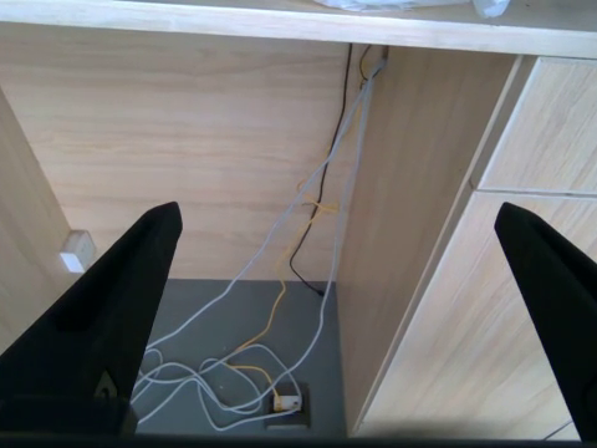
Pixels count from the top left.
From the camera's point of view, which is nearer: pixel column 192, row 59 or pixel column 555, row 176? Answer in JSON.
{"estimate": "pixel column 555, row 176"}
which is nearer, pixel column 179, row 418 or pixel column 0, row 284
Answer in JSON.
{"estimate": "pixel column 0, row 284"}
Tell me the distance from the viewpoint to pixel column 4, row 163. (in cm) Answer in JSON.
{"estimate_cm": 89.9}
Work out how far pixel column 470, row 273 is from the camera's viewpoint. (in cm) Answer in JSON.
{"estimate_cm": 46.3}
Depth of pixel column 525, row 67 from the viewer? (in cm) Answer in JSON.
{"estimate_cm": 30.0}
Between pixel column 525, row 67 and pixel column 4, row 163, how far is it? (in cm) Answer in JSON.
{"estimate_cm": 98.2}
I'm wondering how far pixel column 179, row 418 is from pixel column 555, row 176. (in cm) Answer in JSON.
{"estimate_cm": 103.7}
